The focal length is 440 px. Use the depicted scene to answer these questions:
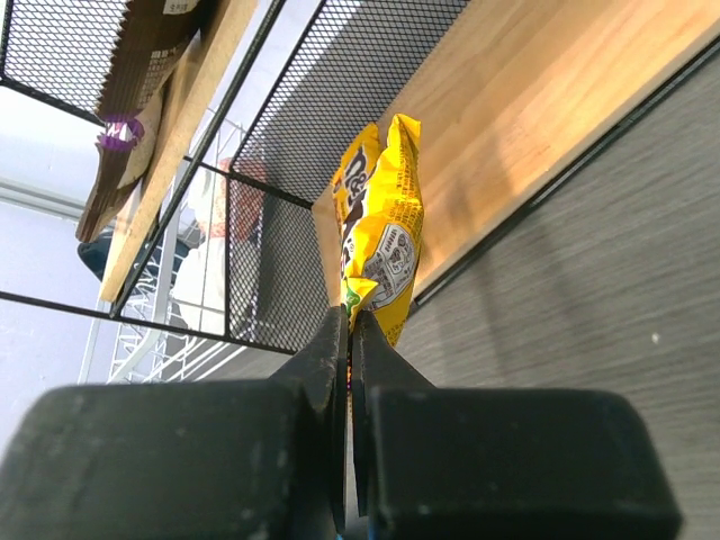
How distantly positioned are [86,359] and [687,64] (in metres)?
0.799

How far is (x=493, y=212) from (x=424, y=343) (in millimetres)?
88

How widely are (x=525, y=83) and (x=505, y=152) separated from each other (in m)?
0.038

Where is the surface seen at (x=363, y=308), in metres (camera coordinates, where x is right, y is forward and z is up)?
(0.001, 0.138, -0.012)

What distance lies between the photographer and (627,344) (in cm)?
17.5

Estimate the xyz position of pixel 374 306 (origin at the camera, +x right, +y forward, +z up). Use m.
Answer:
(0.004, 0.143, -0.012)

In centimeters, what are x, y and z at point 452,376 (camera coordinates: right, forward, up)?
(5.0, 24.2, -5.9)

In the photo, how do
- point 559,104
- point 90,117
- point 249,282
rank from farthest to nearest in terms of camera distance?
point 249,282 → point 90,117 → point 559,104

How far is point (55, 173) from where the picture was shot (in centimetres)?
71.1

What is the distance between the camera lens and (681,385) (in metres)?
0.158

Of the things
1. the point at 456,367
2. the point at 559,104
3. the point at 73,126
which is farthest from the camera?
the point at 73,126

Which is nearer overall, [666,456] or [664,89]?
[666,456]

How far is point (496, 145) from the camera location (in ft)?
0.778

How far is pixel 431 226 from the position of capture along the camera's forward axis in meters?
0.262

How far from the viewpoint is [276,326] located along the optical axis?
425 mm

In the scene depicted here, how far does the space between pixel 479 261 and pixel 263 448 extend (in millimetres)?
227

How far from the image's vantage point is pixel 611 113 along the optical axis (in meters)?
0.189

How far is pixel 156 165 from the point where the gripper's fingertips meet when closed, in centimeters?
9.9

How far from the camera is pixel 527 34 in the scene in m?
0.237

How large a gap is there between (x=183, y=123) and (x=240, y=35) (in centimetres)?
3.9

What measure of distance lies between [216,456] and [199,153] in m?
0.154

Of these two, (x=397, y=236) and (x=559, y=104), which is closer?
(x=397, y=236)

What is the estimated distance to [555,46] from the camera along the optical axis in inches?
8.70

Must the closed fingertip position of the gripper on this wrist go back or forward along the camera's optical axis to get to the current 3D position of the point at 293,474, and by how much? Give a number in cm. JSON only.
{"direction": "back", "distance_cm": 11.0}

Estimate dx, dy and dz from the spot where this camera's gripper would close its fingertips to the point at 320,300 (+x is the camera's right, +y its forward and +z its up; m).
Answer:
(-0.032, 0.221, -0.009)

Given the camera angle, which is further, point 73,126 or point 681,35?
point 73,126

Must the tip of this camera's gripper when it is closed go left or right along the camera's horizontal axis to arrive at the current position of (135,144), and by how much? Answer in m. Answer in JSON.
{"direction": "left", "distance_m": 0.082}
